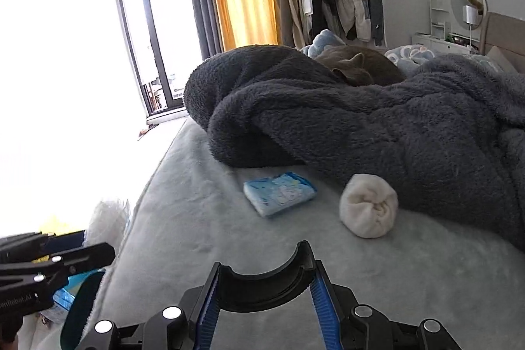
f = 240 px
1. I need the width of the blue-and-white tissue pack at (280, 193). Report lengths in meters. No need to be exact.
0.07 m.
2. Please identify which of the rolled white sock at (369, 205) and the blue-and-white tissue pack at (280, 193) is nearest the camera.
The rolled white sock.
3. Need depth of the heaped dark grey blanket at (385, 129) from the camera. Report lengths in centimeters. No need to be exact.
26 cm.
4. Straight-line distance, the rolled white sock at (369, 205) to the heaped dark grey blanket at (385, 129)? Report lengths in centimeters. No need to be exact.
11 cm.
